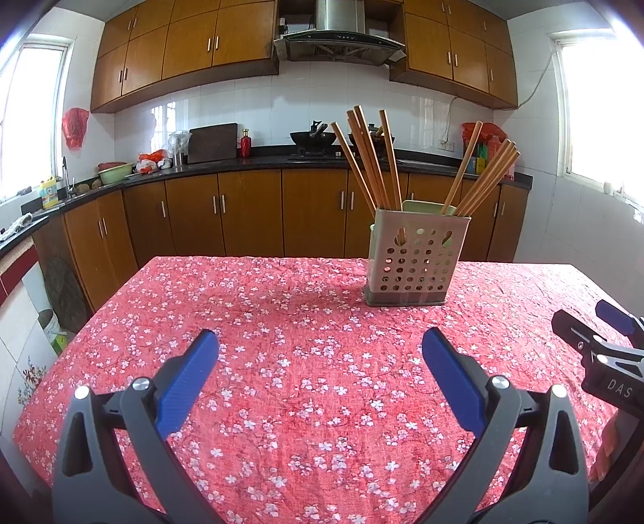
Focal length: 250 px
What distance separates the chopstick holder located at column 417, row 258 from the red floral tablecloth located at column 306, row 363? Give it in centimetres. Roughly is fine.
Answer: 20 centimetres
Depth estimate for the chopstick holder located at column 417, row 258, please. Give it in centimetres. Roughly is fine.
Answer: 32 centimetres
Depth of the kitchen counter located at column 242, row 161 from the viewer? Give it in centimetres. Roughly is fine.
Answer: 141 centimetres
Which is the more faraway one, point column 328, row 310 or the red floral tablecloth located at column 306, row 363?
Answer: Point column 328, row 310
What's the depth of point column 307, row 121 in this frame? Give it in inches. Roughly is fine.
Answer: 66 inches
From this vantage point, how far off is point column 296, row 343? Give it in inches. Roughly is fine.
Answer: 11 inches
